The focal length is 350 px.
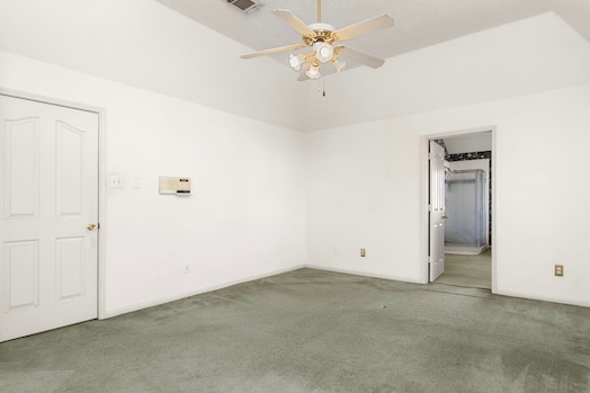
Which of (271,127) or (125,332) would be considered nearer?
(125,332)

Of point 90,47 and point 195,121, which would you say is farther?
point 195,121

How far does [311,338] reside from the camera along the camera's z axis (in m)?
3.01

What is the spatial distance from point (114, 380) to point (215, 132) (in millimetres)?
3205

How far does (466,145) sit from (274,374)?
8293mm

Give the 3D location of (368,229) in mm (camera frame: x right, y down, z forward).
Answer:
(1186, 525, 5470)

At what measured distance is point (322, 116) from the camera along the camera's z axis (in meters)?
5.76

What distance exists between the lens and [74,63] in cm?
340

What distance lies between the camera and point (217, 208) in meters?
4.80

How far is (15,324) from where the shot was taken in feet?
10.2

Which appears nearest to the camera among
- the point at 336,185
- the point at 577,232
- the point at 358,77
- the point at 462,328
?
the point at 462,328

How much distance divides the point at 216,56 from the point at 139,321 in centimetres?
301

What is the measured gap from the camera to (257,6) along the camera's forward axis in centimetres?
335

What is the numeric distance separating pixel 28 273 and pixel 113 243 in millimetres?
725

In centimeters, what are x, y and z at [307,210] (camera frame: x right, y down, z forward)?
(24, 25, 625)

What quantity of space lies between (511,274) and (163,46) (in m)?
4.79

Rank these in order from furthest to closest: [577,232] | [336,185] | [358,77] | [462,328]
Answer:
[336,185] > [358,77] > [577,232] > [462,328]

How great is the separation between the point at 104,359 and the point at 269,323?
4.61 feet

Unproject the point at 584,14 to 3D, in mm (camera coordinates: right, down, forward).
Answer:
(2506, -1573, 2913)

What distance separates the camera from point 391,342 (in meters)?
2.85

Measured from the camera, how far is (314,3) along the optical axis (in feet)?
10.7

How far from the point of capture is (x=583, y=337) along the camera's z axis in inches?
112

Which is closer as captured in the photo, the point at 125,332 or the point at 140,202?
the point at 125,332
